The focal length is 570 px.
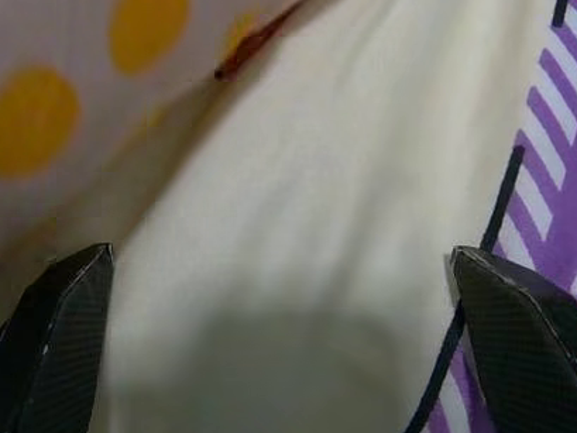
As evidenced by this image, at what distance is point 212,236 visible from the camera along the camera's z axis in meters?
0.115

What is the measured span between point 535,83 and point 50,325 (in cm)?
11.5

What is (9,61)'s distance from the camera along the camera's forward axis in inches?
2.56

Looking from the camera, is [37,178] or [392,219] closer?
[37,178]

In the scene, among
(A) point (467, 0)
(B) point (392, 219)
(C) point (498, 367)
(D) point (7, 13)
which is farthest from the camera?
(A) point (467, 0)

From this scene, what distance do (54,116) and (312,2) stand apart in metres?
0.082

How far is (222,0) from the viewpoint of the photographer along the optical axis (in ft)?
0.310

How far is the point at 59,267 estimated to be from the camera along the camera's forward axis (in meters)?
0.089

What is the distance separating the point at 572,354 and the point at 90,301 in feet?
0.230

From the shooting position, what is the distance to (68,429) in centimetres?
8.0

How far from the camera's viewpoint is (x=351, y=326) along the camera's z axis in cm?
11.4

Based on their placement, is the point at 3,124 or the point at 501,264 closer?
the point at 3,124

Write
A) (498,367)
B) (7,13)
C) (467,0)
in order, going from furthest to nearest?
1. (467,0)
2. (498,367)
3. (7,13)

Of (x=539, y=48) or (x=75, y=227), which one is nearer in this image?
(x=75, y=227)

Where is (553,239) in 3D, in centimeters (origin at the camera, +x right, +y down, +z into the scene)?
(5.5, 0.4, 12.2)

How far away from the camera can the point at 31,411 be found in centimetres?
6.9

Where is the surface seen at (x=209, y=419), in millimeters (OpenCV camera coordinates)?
(-15, 39, 109)

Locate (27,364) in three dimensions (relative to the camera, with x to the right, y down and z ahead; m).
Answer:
(-0.033, 0.019, 0.071)

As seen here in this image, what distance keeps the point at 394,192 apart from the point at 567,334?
1.88 inches

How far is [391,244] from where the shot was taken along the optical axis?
11.9cm

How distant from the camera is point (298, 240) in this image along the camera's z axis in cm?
11.7

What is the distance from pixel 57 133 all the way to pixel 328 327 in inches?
2.52
